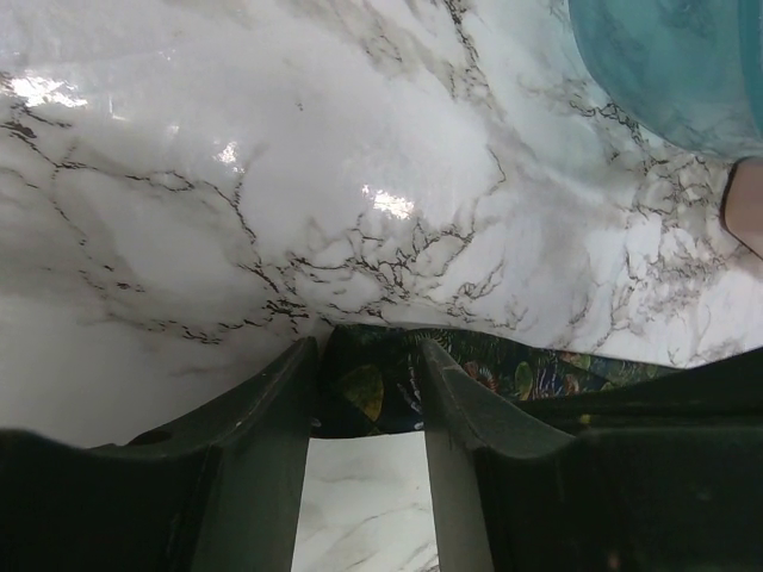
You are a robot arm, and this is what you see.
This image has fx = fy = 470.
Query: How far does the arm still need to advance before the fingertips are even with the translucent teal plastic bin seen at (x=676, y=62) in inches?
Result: 2.7
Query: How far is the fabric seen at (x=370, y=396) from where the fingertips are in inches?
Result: 0.8
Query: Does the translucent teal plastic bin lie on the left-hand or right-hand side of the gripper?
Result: right
